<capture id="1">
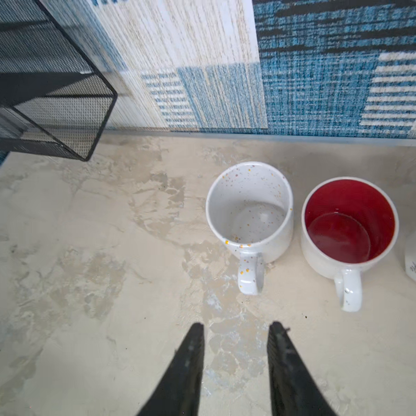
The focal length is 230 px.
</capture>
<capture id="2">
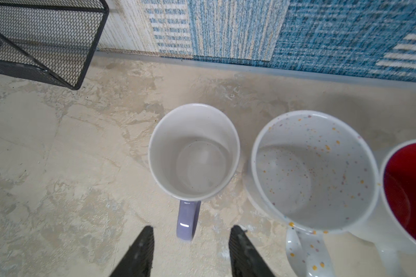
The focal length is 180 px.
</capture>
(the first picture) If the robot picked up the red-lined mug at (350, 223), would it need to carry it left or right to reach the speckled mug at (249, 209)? left
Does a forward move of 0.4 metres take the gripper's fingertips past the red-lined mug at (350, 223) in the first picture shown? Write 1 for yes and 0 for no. 1
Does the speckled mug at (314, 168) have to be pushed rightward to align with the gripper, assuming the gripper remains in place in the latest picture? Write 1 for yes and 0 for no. 0
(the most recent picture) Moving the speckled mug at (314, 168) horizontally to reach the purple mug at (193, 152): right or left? left
